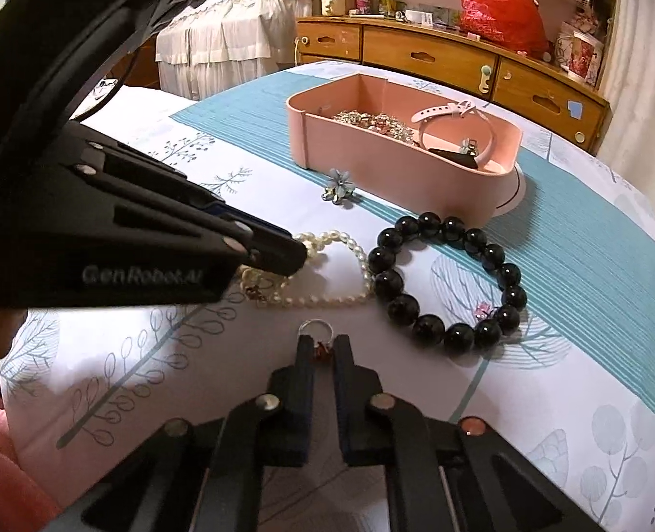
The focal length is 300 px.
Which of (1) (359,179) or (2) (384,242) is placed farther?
(1) (359,179)

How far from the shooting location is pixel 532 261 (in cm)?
16.1

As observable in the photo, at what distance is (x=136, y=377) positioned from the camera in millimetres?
118

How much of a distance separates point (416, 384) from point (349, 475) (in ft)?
0.16

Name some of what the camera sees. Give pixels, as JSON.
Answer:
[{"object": "red stone", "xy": [316, 333]}]

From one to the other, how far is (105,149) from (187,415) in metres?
0.12

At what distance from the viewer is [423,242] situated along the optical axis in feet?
0.56

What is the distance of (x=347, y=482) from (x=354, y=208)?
15.7 cm

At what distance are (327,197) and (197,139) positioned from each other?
0.589 feet

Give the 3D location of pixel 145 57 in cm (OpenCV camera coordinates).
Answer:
(-192.3, -222.5, 212.1)

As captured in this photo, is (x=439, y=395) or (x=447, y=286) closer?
(x=439, y=395)

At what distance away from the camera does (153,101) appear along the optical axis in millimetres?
793

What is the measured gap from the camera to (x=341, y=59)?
0.93 m

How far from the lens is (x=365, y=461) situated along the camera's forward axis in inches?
2.61

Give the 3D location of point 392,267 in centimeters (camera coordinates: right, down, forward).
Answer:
(3.4, 0.1, 15.1)

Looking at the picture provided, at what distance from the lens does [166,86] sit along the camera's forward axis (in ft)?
5.72

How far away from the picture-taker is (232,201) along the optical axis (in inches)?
7.81

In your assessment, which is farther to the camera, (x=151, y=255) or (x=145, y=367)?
(x=145, y=367)
